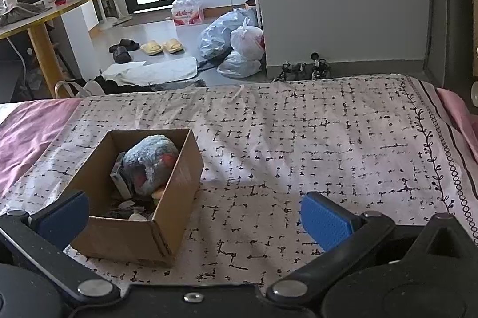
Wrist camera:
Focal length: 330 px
Q1. Distance of the plush toy at column 148, row 164 from the lens, in inches? Just the number.
A1. 19.1

Q2. the cardboard box at column 153, row 242, width
(Unit: inches) Just the number.
A2. 7.4

Q3. How far is the cardboard box at column 153, row 242 from where the picture was taken, in inches? Just the number.
A3. 14.9

